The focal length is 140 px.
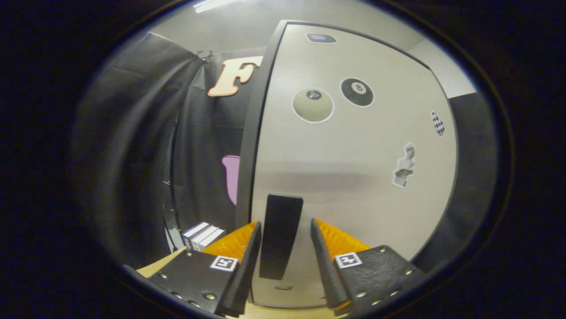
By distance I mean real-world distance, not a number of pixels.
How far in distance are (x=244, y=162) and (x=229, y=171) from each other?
20.16 inches

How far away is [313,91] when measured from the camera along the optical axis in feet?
0.467

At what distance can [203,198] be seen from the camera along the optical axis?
614 mm

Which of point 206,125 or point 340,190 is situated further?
point 206,125

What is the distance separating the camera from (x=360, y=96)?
0.459ft

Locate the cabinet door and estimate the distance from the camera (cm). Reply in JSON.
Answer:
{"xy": [354, 177], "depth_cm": 14.2}

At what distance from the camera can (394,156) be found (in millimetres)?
142

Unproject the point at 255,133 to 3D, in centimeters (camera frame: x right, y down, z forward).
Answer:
(-3.0, -3.7, 14.3)

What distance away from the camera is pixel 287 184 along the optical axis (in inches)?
5.84

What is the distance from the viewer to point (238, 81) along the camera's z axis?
1.865 ft

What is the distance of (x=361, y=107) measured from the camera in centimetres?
14.1

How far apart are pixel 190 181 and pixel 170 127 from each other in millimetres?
350

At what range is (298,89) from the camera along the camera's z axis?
14.1 centimetres

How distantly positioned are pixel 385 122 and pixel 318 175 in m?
0.116

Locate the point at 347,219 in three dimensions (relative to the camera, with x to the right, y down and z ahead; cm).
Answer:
(7.0, 6.9, 14.3)

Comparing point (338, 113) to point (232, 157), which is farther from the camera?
point (232, 157)

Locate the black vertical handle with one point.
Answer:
(280, 237)

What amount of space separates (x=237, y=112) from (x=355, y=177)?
610 millimetres
